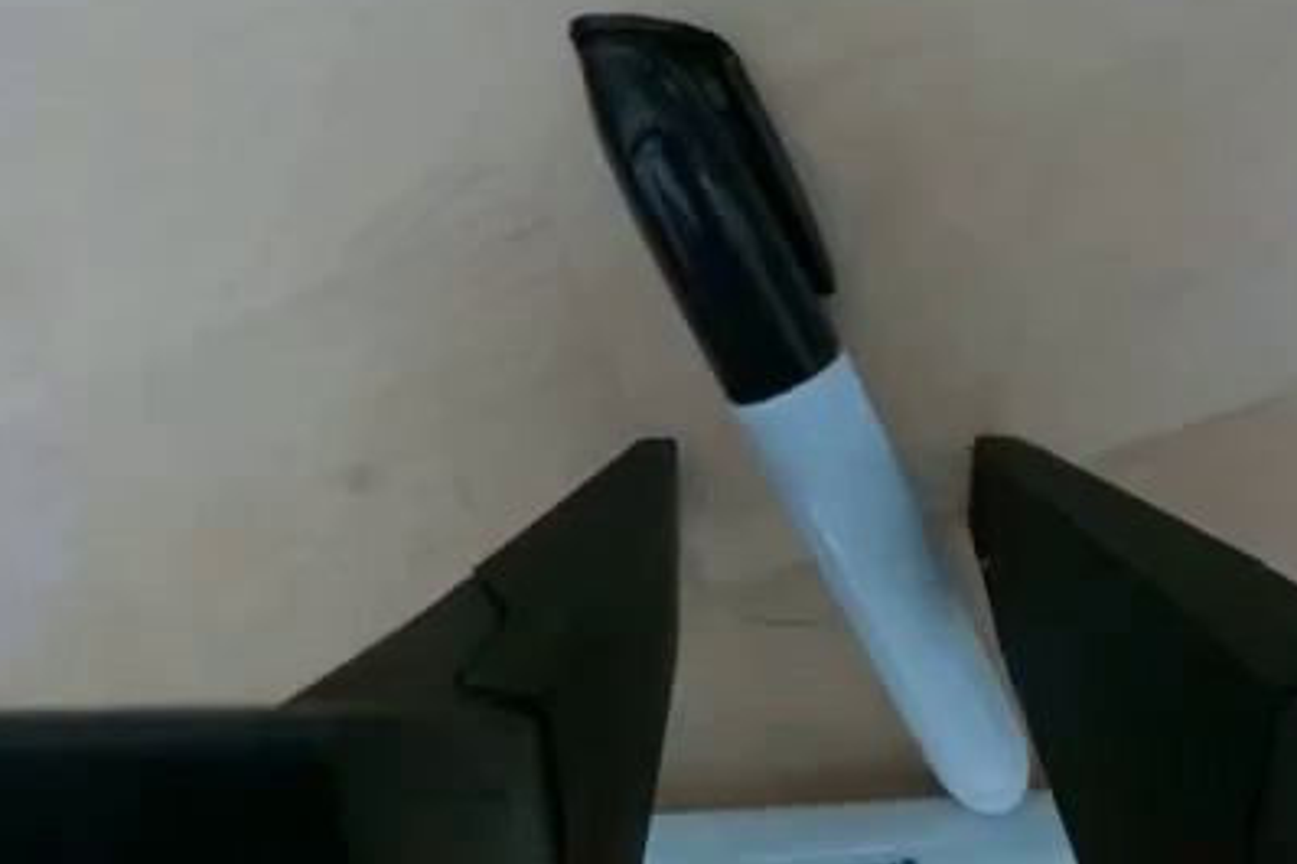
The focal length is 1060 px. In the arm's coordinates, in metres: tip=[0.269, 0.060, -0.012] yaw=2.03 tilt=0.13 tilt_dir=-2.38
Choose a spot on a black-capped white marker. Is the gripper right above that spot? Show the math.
Black-capped white marker: at (796, 461)
Where the gripper would land: (819, 475)
Error right in the picture ≈ -0.003 m
Error up in the picture ≈ 0.005 m
Picture right, in the arm's axes = (cos(yaw), sin(yaw)) = (cos(2.03), sin(2.03)) = (-0.443, 0.896)
Picture up, in the arm's axes = (-sin(yaw), cos(yaw)) = (-0.896, -0.443)
Move = error right · picture right + error up · picture up = -0.003 · (-0.443, 0.896) + 0.005 · (-0.896, -0.443) = (-0.003, -0.005) m
New position = tip + move = (0.269, 0.060) + (-0.003, -0.005) = (0.266, 0.055) m
Length of the move = √((-0.003)² + (-0.005)²) = 0.006 m
Lined up (within 0.02 m)? 0.006 < 0.02, so yes
